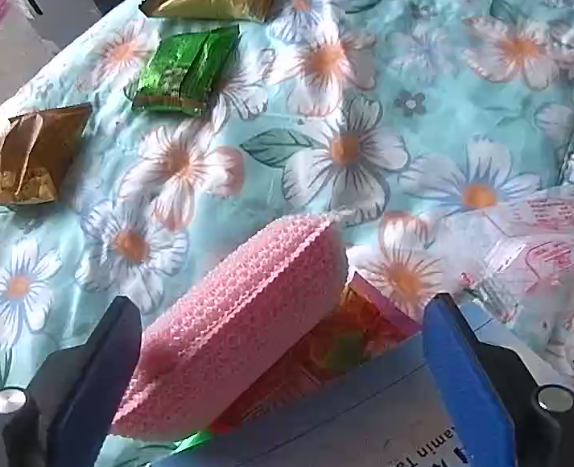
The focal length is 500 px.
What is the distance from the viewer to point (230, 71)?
0.975 feet

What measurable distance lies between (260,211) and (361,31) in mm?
127

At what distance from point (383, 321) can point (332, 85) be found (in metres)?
0.136

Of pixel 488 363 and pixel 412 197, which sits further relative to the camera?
pixel 412 197

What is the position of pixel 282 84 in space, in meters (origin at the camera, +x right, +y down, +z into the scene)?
(-0.003, -0.086, 0.276)

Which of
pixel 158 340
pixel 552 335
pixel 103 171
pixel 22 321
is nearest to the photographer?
pixel 158 340

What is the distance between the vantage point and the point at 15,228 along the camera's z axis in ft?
0.903

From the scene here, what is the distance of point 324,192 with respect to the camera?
0.247 m

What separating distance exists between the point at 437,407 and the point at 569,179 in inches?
5.77

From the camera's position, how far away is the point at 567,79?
0.241m

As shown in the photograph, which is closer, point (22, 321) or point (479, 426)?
point (479, 426)

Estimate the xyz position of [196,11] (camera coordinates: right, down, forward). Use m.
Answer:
(-0.065, -0.156, 0.321)

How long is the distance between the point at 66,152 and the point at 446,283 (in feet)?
0.764

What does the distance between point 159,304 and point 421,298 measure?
4.86 inches

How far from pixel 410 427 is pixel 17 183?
254 millimetres

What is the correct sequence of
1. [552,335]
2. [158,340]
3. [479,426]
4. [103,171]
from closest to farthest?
1. [479,426]
2. [158,340]
3. [552,335]
4. [103,171]

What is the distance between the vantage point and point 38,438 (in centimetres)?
7.1

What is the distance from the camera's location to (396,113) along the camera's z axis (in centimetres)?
25.5

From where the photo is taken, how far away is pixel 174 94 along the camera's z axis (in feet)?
0.921

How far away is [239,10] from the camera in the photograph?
1.016ft

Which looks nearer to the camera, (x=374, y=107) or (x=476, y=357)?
(x=476, y=357)

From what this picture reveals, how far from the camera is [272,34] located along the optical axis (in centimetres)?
29.8

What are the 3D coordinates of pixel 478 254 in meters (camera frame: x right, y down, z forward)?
(0.082, 0.010, 0.203)
